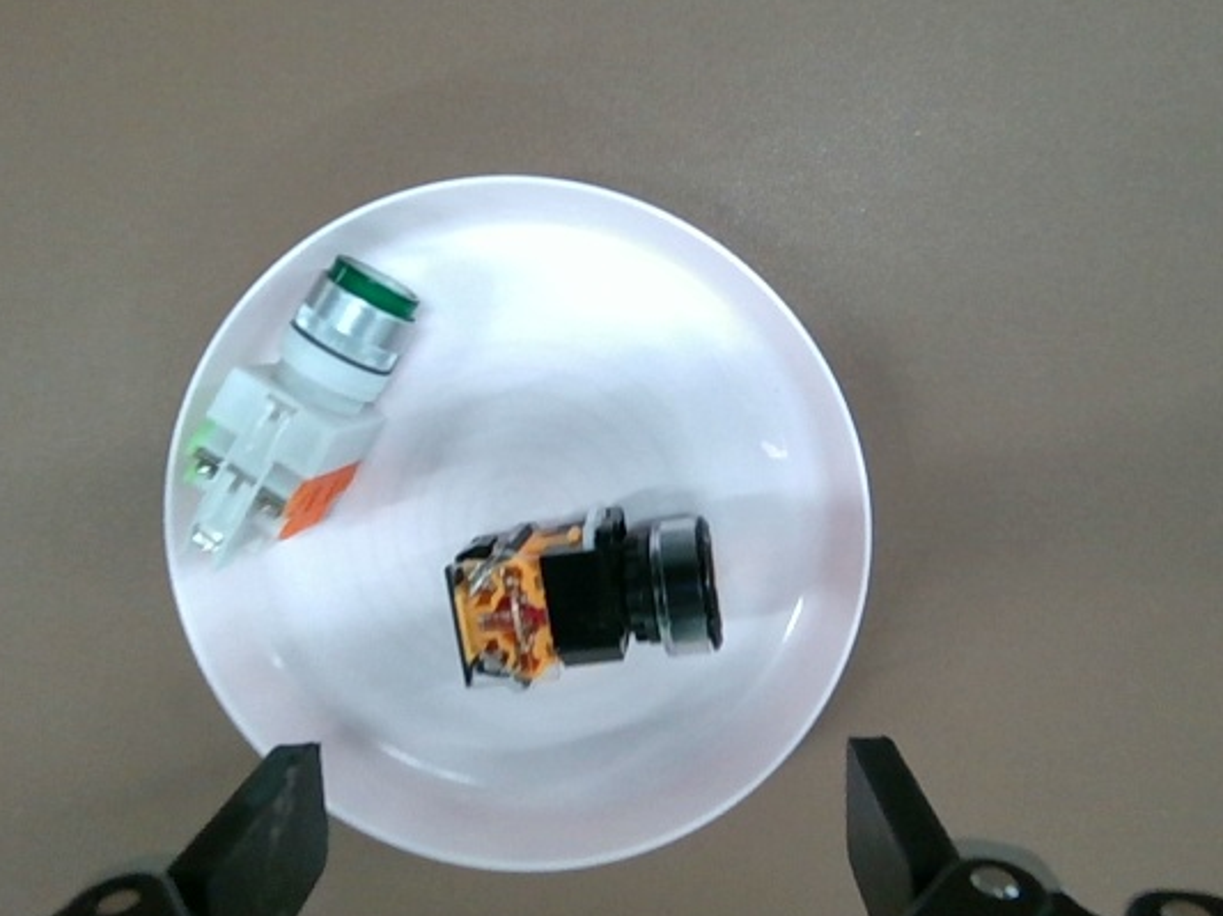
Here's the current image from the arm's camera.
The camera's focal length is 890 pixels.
lens-to-orange switch at x=583, y=600 distance: 0.220m
true width of the pink plate at x=661, y=338: 0.185m
depth to the pink plate at x=661, y=338: 0.235m
